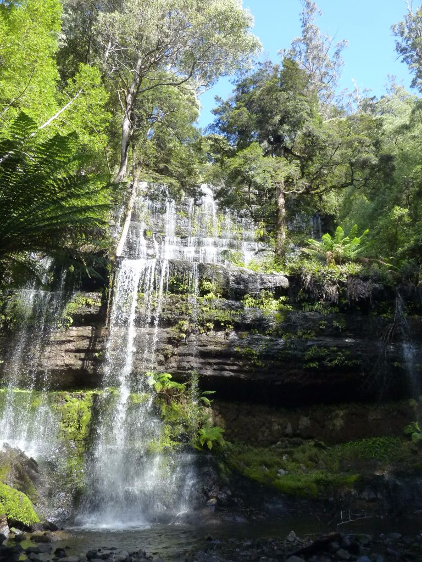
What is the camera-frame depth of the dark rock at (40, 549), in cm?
478.9
